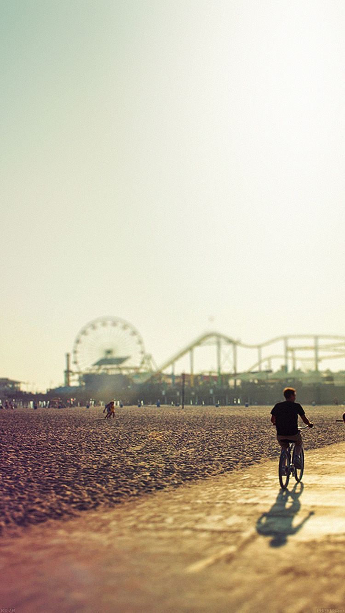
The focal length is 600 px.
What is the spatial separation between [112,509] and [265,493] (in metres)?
2.45

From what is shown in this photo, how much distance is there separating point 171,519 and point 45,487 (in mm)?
3553

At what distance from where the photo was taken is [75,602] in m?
4.29

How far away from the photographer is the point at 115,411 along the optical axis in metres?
56.5

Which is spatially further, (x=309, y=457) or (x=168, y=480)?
(x=309, y=457)

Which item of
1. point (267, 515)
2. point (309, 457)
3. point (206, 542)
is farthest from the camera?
point (309, 457)

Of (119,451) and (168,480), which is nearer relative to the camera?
(168,480)

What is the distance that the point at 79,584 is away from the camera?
4684mm

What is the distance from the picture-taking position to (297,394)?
78062 mm

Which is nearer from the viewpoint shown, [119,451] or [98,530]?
[98,530]

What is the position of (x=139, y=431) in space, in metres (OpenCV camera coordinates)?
(-1.36, 5.17, 25.03)

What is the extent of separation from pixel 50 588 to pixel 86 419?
35051 millimetres

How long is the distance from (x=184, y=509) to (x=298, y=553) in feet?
8.63

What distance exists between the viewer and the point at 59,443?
755 inches

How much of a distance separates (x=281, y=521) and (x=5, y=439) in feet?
53.0

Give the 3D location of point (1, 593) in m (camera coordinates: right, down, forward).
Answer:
(-1.28, 2.16, 4.53)

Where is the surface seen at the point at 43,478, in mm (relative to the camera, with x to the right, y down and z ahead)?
(-2388, 3168, 11148)

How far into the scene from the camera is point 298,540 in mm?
5980

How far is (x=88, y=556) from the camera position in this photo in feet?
18.2

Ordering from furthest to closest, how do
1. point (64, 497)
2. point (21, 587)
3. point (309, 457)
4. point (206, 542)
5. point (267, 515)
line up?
point (309, 457) → point (64, 497) → point (267, 515) → point (206, 542) → point (21, 587)

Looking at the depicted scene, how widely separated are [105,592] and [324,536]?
2.66 metres

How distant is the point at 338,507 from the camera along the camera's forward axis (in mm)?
7727

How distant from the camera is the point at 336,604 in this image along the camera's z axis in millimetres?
4145
